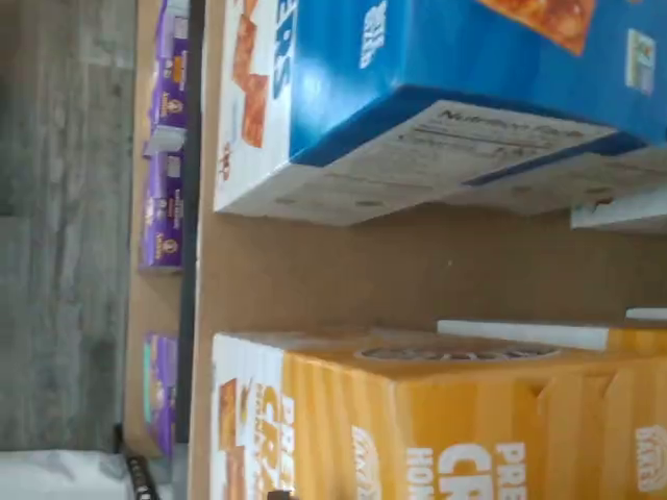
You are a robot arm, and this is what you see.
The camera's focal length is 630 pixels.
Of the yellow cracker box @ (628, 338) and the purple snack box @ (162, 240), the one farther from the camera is the purple snack box.
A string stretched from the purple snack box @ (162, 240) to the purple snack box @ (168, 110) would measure 159 mm.
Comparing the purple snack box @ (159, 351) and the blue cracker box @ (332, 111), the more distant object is the purple snack box.
